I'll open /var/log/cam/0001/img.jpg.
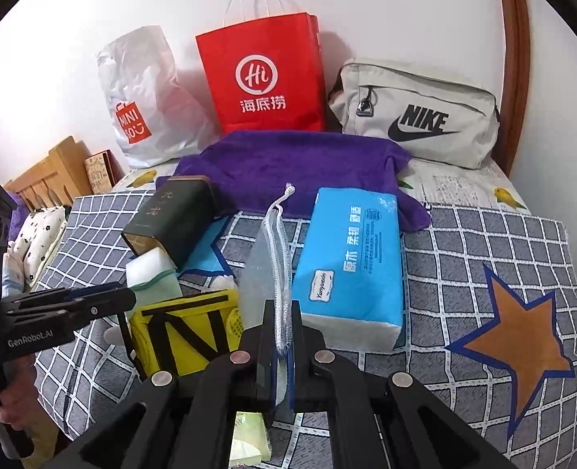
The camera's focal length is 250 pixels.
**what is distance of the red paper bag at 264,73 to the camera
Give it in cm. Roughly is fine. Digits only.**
41

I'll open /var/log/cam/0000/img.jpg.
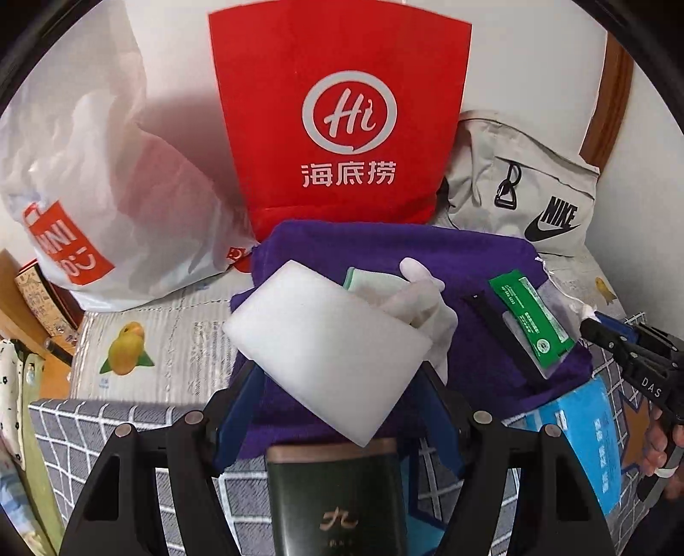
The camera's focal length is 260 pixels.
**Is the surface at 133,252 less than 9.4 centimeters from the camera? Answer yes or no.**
no

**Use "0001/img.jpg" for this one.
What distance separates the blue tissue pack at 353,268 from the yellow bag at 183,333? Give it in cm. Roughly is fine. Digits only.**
15

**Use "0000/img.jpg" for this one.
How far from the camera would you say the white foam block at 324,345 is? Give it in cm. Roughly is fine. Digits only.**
11

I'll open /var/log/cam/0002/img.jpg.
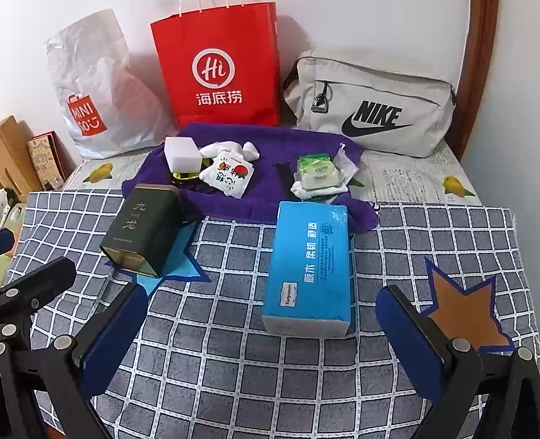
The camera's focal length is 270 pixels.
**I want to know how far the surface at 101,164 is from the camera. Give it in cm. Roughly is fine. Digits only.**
53

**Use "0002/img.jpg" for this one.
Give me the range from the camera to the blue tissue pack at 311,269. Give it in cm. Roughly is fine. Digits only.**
27

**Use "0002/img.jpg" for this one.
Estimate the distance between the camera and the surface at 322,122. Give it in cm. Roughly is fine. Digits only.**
49

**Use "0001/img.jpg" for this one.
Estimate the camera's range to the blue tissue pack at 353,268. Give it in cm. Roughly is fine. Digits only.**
19

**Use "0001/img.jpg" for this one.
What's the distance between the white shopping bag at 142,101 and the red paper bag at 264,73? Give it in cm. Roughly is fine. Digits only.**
25

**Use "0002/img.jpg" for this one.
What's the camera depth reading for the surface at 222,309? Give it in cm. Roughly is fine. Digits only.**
31

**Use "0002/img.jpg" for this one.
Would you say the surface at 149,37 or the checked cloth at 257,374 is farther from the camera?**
surface at 149,37

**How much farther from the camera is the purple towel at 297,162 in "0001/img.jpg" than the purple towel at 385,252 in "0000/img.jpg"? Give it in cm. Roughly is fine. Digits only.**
14

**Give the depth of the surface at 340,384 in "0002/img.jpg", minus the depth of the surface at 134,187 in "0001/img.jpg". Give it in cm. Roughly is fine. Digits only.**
-23

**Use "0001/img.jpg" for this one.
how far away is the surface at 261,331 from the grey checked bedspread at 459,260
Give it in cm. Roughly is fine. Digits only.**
26

